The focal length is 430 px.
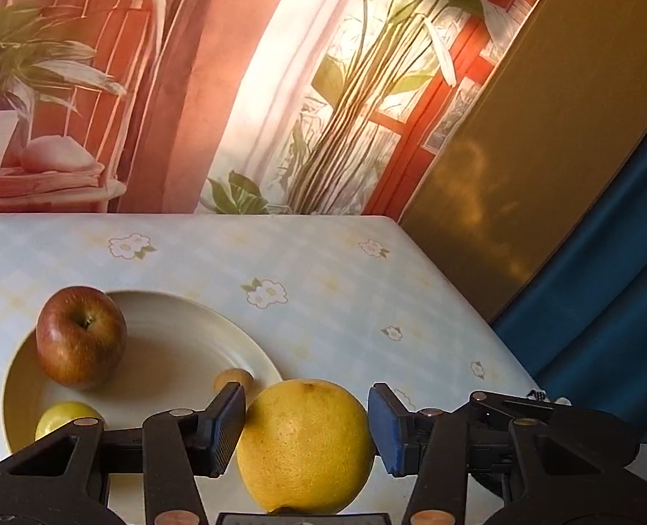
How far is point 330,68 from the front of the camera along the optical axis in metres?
0.525

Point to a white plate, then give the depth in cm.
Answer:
(197, 328), 31.9 cm

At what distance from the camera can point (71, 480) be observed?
0.061 m

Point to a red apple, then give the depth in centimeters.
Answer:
(81, 337), 22.3 centimeters

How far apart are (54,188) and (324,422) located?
45.3cm

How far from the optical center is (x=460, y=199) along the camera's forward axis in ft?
2.500

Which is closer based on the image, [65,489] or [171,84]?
[65,489]

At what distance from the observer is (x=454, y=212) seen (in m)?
0.777

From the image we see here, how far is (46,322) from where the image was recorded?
0.218 meters

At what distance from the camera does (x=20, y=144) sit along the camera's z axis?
0.377 m

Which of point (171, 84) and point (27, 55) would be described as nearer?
point (27, 55)

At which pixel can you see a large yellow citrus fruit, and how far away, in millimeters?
(306,459), 136 millimeters

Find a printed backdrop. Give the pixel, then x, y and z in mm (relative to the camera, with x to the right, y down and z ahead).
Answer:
(81, 73), at (-245, -200, 368)

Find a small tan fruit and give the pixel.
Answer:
(233,376)

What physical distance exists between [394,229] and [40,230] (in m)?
0.466

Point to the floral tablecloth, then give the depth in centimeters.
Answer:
[313,270], 46.8 centimeters

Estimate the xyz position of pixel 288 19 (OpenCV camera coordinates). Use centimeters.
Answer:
(-3.7, -28.1, 44.6)

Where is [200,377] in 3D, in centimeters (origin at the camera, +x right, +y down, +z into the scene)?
(-8.9, 8.2, 29.8)

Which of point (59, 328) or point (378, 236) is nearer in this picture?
point (59, 328)

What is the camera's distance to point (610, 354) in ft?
2.020

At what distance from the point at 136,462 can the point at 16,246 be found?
1.066 feet

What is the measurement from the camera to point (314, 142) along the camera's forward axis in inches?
23.65

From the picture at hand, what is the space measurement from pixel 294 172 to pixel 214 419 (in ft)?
1.795
